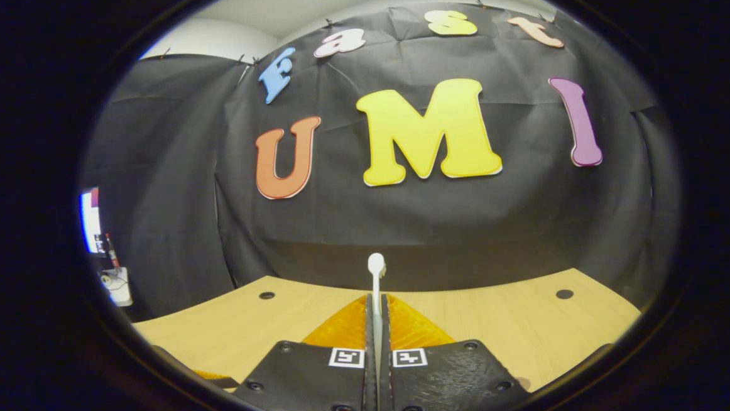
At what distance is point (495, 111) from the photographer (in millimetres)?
384

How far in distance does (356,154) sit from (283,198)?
0.999ft

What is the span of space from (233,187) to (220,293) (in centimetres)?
60.5

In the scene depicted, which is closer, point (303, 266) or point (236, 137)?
point (303, 266)

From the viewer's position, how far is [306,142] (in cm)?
62.3

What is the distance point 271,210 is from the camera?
67.9 cm

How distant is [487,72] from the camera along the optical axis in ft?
1.266

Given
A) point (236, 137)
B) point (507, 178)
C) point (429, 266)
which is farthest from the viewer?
point (236, 137)

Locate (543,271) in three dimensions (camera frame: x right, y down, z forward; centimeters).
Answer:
(48.6, 21.1, 36.8)

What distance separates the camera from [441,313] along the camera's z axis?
1.249 ft

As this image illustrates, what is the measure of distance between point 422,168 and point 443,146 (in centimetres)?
8.1

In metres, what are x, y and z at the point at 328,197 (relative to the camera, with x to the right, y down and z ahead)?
(-0.104, -0.027, 0.576)

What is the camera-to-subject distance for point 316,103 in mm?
625

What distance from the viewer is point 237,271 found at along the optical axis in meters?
0.816

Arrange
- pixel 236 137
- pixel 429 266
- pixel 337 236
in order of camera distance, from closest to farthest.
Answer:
pixel 429 266 → pixel 337 236 → pixel 236 137

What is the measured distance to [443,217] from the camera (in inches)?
17.77

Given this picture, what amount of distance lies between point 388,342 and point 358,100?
63.9 centimetres

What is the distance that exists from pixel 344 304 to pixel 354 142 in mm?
509

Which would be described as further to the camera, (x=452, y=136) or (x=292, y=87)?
(x=292, y=87)

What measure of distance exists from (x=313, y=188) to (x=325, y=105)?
324 millimetres

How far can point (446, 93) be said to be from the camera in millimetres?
437

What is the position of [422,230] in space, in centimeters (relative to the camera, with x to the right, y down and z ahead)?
(13.8, 6.8, 47.4)

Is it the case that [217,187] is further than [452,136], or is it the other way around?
[217,187]
